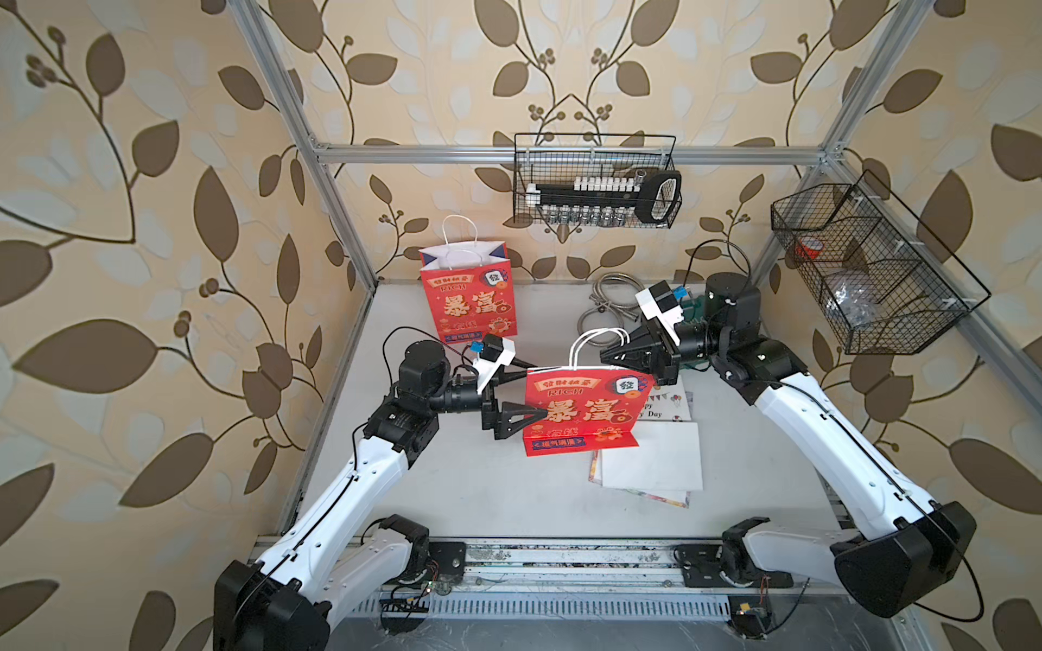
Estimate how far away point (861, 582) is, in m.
0.433
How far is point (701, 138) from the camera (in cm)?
91.4
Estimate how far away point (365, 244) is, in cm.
116.4
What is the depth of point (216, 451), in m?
0.687
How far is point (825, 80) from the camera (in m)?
0.822
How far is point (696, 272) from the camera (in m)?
1.241
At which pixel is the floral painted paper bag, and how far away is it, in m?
(681, 498), 0.832 m
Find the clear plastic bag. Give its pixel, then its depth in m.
(852, 302), 0.713 m
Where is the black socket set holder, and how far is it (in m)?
(655, 197), 0.852 m
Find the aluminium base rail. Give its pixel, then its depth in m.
(512, 580), 0.740 m
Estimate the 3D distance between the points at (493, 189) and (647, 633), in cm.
98.7
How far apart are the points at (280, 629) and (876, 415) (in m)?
1.053
